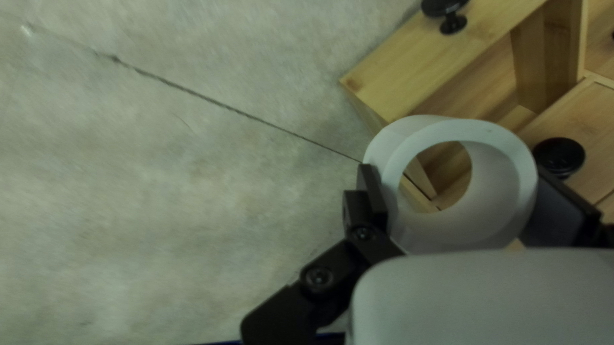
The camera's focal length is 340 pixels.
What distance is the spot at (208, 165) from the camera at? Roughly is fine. 27 cm
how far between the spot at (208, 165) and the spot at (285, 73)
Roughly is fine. 9 cm
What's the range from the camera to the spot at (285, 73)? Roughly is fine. 25 cm
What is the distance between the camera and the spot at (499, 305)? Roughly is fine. 7 cm
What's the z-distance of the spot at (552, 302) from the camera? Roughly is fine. 7 cm
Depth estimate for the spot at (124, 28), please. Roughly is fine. 19 cm
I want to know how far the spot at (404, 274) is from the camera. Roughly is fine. 8 cm
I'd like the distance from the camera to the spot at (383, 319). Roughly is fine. 7 cm
